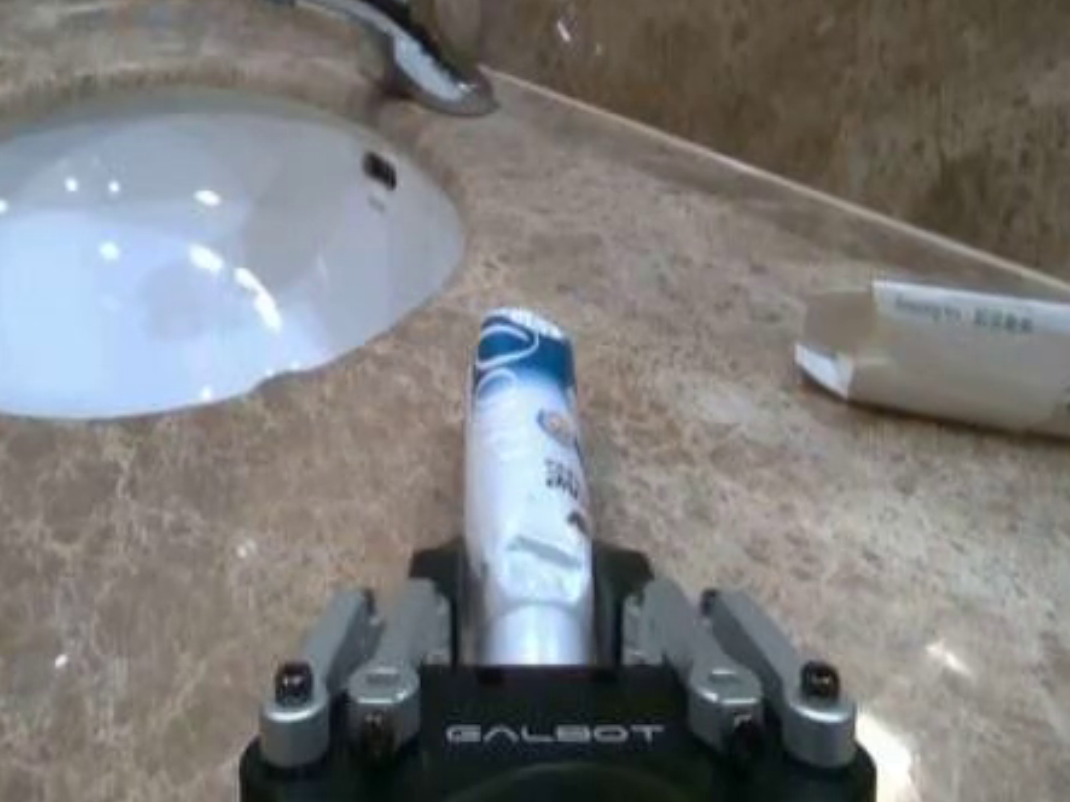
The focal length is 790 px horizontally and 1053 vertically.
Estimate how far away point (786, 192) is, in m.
0.436
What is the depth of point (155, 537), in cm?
25.2
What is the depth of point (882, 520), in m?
0.248
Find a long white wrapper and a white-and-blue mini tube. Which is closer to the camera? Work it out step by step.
Long white wrapper: pixel (1025, 361), depth ≈ 26.5 cm
White-and-blue mini tube: pixel (522, 465), depth ≈ 21.9 cm
Depths: 21.9 < 26.5
Answer: white-and-blue mini tube
